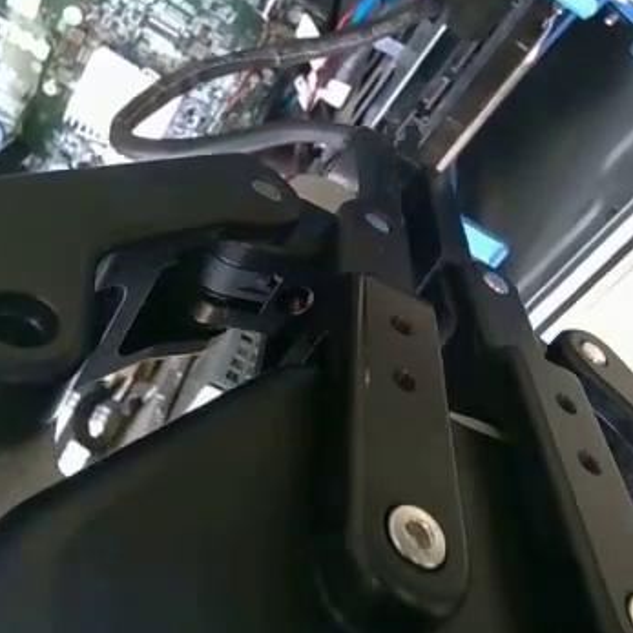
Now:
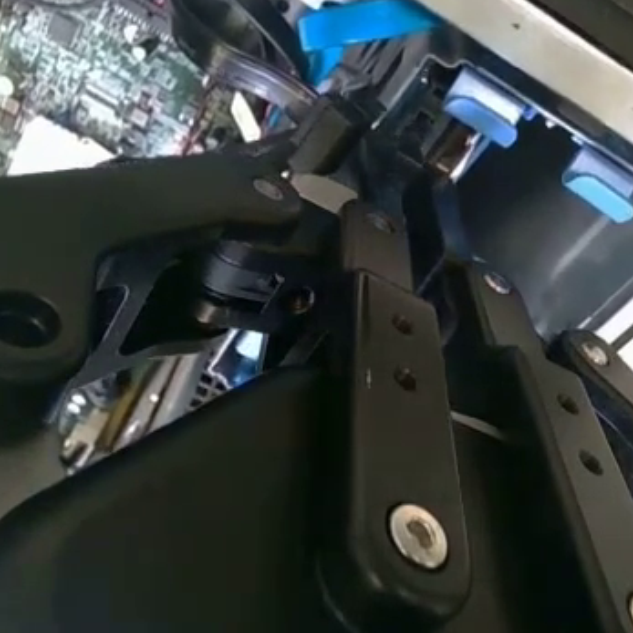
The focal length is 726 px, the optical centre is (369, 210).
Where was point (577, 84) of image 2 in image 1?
out of view
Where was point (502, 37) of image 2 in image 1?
out of view
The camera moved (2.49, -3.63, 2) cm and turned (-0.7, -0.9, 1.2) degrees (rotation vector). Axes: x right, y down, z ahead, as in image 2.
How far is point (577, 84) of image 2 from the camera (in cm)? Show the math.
Match in image 1: out of view, so can't triangulate
Depth by eye: about 13.2 cm
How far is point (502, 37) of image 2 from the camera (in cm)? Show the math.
Match in image 1: out of view, so can't triangulate
Depth by eye: about 12.9 cm
